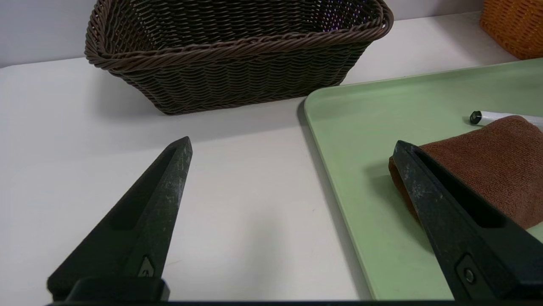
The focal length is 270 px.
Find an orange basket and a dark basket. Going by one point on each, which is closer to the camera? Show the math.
Orange basket: pixel (511, 17), depth ≈ 37.2 cm
Dark basket: pixel (212, 54), depth ≈ 24.0 cm
Comparison: 24.0 < 37.2
Answer: dark basket
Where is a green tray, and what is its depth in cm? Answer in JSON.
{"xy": [413, 109], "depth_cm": 32.5}
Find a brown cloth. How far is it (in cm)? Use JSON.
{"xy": [493, 156], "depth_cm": 20.7}
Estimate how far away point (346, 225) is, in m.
0.235
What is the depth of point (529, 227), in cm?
22.0
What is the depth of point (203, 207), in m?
0.257
